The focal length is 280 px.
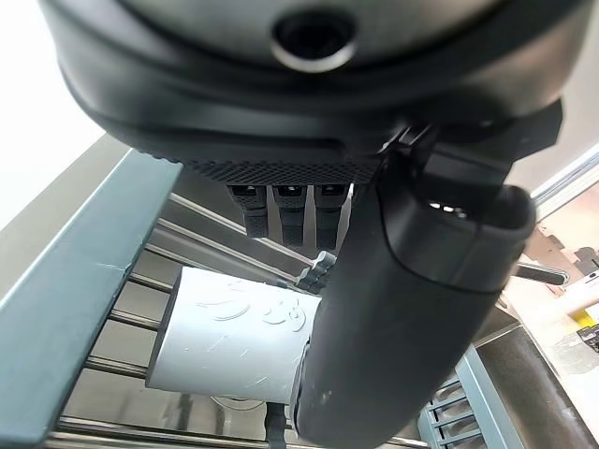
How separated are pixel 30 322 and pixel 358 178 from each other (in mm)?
94

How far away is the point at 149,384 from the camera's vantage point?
134 millimetres

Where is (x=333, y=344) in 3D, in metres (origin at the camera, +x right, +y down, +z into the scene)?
(0.006, 0.030, 0.078)

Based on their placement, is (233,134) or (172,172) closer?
(233,134)

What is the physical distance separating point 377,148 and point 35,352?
9.8cm

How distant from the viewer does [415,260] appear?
61mm

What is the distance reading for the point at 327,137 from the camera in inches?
2.27

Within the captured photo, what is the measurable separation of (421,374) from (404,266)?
1.23 inches

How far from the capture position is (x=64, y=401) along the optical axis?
0.073 m

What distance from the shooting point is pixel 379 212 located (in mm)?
64

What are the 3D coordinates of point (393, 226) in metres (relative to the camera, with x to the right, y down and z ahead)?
(0.018, -0.002, 0.062)

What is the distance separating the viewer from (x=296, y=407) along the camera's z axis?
0.314 ft

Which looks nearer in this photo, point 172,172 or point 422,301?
point 422,301

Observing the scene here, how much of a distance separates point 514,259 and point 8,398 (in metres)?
0.116

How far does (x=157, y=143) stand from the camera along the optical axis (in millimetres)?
60

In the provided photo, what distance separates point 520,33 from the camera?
0.044 metres

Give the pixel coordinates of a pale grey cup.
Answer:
(233, 340)

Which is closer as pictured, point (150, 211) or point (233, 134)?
point (233, 134)
